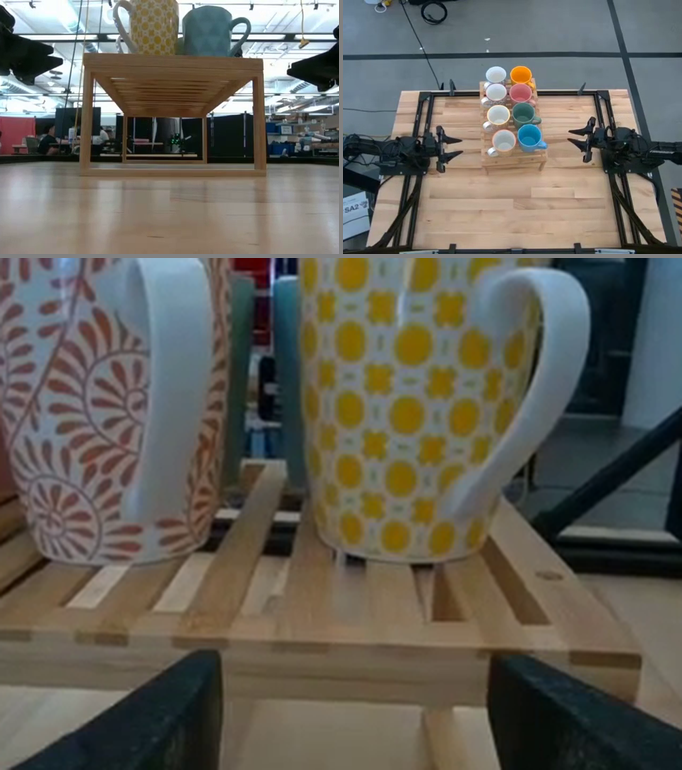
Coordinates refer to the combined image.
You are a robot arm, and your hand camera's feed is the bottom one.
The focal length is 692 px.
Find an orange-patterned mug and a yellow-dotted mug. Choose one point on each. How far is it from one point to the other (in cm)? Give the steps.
Orange-patterned mug: at (98, 380), depth ≈ 20.6 cm
Yellow-dotted mug: at (419, 380), depth ≈ 20.8 cm
Offset in the image plane ≈ 9.6 cm
Depth offset = 20.8 − 20.6 = 0.2 cm
Total distance = √(offset in the image plane² + depth offset²) = √(9.6² + 0.2²) = 9.6 cm
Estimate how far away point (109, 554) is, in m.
0.23
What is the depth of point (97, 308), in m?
0.20
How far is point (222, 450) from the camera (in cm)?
23.7
